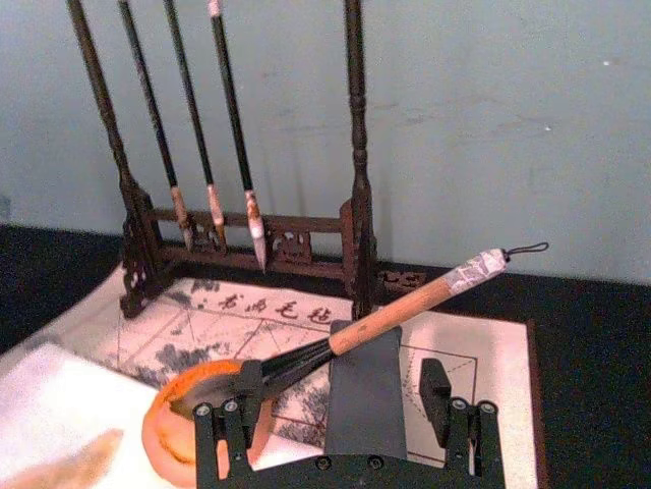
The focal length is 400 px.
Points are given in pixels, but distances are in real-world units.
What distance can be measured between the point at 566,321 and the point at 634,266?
10.8 centimetres

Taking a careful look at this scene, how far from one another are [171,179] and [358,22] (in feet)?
0.716

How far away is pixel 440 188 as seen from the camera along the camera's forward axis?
431mm

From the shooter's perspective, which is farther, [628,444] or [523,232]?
[523,232]

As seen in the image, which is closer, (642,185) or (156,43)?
(642,185)

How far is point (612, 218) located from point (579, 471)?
0.248 meters

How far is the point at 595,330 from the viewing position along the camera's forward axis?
0.347 m

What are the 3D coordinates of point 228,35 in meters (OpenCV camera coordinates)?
(-0.104, -0.230, 0.436)

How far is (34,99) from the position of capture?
590mm

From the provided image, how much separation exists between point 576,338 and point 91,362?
436 millimetres

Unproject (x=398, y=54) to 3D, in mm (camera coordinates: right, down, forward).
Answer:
(72, -183, 383)

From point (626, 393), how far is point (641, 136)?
217 mm

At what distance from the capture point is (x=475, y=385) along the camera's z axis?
30.6 centimetres

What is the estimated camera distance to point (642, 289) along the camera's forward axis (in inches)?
15.34

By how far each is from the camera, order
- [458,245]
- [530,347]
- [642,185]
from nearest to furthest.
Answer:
[530,347]
[642,185]
[458,245]

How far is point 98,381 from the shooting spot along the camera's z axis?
350 mm

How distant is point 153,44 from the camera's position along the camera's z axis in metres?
0.474

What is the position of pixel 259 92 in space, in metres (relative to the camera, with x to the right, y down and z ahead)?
(-0.072, -0.174, 0.455)

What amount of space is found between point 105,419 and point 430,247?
362 millimetres

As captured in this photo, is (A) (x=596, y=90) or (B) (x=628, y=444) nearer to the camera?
(B) (x=628, y=444)

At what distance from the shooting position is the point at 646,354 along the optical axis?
1.040 ft

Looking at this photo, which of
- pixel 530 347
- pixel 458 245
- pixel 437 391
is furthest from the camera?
pixel 458 245

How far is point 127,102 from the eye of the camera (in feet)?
1.738
